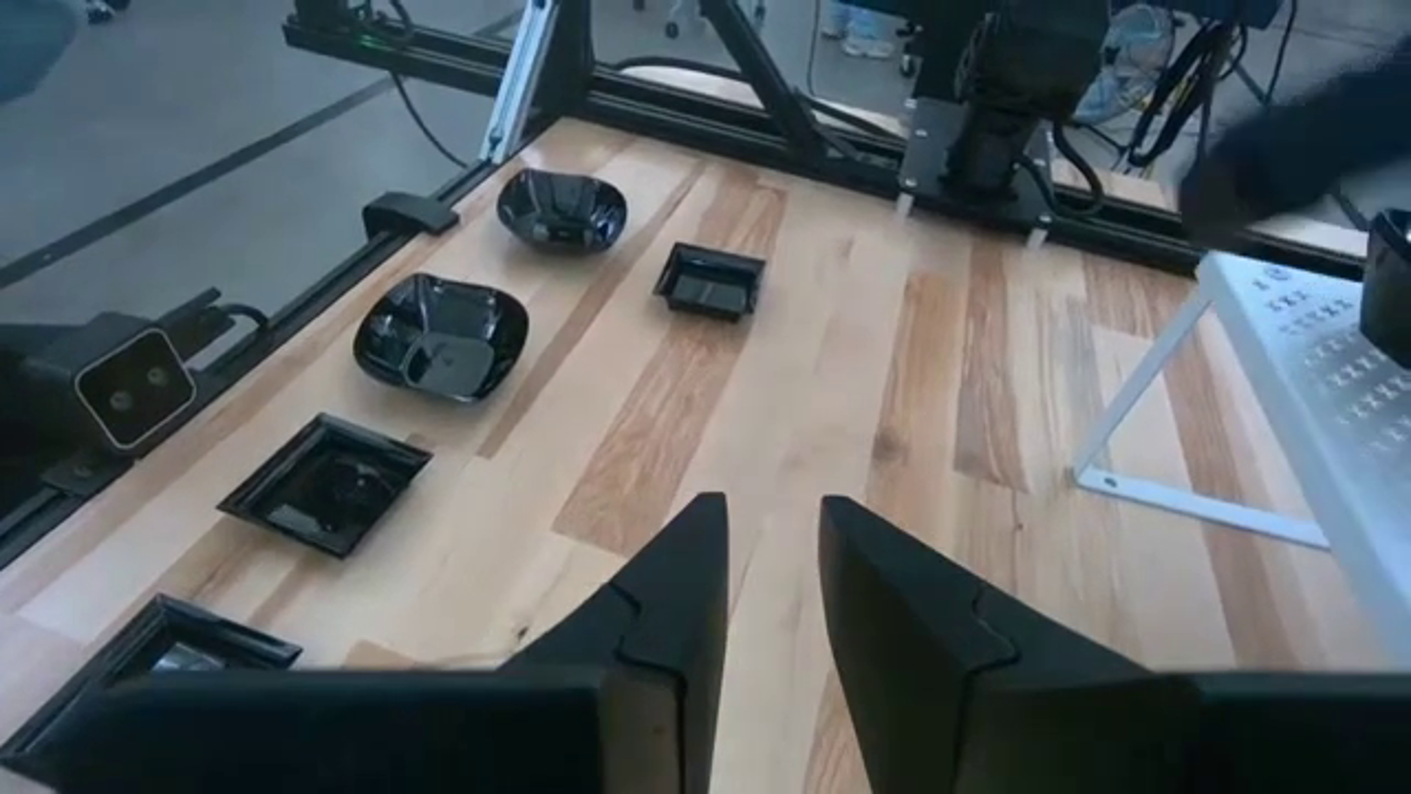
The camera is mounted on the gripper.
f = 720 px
**Question:** Seen from the camera, which is farther off, the glossy black plate at (561,210) or the square flared plate at (320,492)? Answer in a sentence.
**Answer:** The glossy black plate is farther.

**Question:** The glossy black plate at (561,210): how wide? Tell me briefly.
**Answer:** Around 84 millimetres, I'd say.

**Question:** How far from the glossy black plate at (561,210) is the square flared plate at (320,492)? Tell me briefly.
**Answer:** Roughly 256 millimetres in a straight line.

